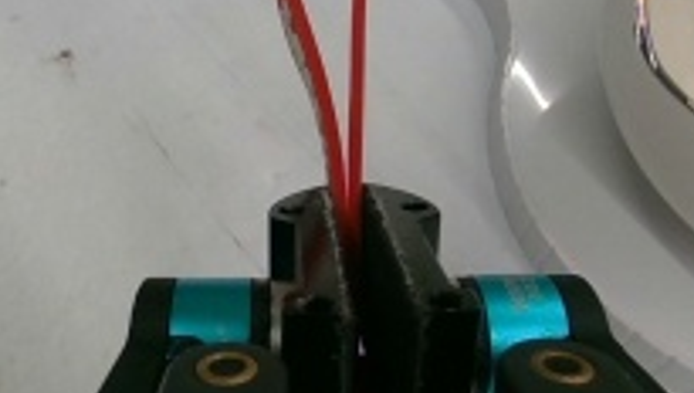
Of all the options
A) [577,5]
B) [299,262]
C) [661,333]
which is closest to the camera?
[299,262]

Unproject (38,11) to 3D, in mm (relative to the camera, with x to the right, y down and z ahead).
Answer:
(-110, -66, 255)

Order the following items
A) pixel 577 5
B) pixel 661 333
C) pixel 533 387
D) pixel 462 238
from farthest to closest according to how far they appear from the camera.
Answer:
pixel 577 5 > pixel 462 238 > pixel 661 333 > pixel 533 387

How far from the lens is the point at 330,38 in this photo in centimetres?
25.5

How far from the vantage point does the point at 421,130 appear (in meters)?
0.239

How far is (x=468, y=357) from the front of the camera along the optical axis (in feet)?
0.266

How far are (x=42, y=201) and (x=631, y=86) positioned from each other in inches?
6.52

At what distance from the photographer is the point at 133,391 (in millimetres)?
76

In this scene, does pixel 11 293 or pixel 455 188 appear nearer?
pixel 11 293

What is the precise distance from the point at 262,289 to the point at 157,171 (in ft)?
0.478

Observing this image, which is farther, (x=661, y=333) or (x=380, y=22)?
(x=380, y=22)

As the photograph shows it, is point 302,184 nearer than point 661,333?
No

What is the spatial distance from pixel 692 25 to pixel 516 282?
0.169m

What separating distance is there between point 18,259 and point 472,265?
0.435 ft

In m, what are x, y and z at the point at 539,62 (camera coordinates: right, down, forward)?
(0.060, -0.042, 0.240)

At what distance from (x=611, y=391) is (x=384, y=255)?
0.108ft

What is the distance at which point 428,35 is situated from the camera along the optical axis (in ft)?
0.845

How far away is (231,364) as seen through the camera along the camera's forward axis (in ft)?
0.237

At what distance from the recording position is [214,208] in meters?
0.220

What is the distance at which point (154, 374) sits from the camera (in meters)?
0.079

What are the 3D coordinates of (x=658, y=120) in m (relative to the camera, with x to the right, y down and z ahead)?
(0.069, -0.017, 0.172)

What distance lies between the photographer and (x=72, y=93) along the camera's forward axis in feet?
0.782

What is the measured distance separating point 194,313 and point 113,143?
0.517 ft
